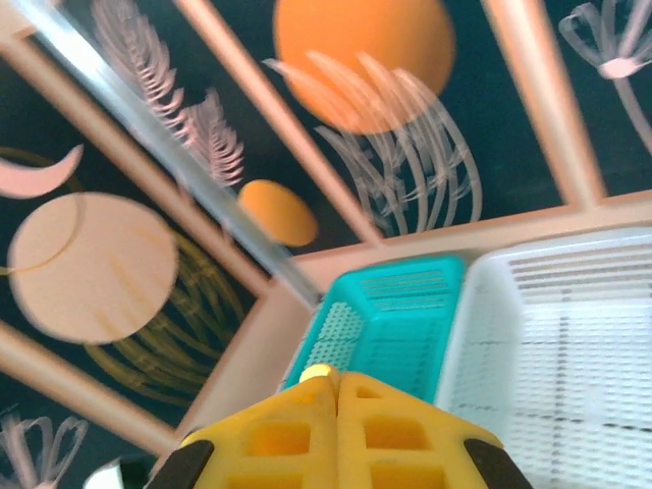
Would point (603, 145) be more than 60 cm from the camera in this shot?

no

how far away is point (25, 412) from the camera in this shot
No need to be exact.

roughly 58 cm

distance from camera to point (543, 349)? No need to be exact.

roughly 53 cm

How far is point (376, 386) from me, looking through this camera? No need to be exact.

roughly 8 cm

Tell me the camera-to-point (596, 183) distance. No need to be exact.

roughly 50 cm

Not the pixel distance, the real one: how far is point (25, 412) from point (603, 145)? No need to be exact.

roughly 84 cm

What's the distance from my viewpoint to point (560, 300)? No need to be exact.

roughly 56 cm

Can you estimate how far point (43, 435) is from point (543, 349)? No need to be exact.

roughly 72 cm

